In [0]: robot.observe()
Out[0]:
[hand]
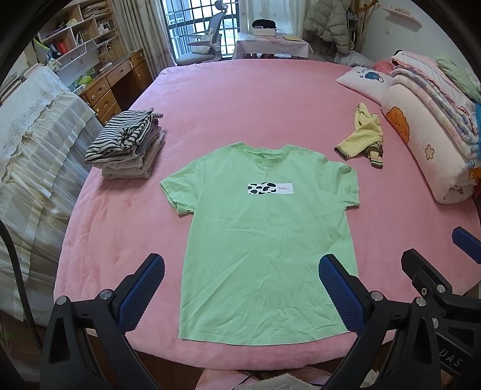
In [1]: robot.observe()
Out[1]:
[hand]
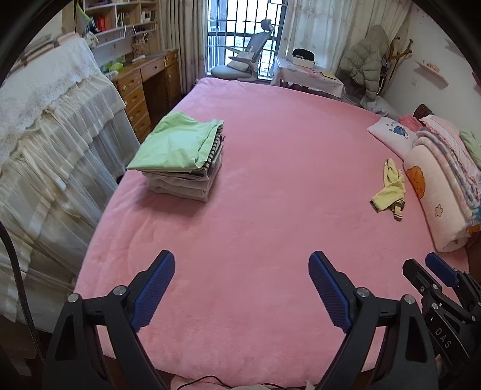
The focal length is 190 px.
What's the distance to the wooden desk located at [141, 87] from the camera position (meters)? 1.276 meters from the camera.
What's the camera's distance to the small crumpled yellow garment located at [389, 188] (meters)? The small crumpled yellow garment located at [389, 188] sits about 0.684 meters away.
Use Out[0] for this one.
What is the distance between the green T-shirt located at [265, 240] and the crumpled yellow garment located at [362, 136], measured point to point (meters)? Just about 0.588 meters.
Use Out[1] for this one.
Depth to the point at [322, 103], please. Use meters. Close to 1.177 meters.
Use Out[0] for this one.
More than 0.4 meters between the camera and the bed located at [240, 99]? yes
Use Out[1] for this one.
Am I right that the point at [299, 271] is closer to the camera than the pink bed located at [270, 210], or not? yes
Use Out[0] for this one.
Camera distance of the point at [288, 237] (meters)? The depth is 0.461 meters.
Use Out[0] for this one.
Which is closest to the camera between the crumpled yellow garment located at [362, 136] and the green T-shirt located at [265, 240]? That would be the green T-shirt.
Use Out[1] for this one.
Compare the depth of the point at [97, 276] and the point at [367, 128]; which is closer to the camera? the point at [97, 276]
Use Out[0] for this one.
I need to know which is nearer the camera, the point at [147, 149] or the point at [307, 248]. That's the point at [307, 248].
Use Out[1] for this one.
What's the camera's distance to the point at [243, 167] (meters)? Close to 0.709 meters.
